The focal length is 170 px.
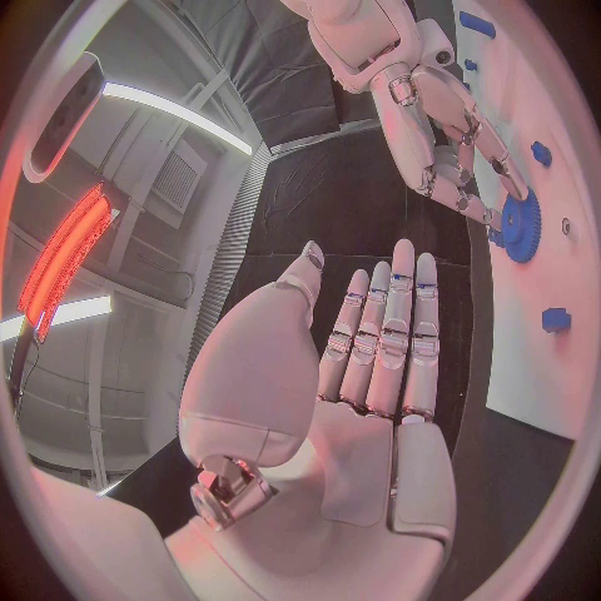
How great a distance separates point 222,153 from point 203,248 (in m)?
1.09

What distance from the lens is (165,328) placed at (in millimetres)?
1491

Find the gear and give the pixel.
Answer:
(520, 226)

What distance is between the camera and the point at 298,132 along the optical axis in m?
1.09

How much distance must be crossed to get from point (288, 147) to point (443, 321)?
5.000ft

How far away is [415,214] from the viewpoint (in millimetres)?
621

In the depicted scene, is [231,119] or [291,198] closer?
[291,198]

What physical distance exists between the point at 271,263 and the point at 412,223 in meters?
0.80

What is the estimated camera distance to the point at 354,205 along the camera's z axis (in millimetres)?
799

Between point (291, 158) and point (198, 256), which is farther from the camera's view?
point (198, 256)

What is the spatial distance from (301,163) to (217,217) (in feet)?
3.75

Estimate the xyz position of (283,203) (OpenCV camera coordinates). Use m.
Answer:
(-0.137, -0.545, 1.104)

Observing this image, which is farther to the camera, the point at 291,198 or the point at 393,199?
the point at 291,198

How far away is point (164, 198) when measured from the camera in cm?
140.8

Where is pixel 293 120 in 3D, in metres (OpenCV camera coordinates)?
(-0.073, -1.079, 1.002)

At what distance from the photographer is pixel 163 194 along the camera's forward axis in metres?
1.38

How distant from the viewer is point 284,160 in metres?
1.24

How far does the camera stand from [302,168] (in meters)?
1.09
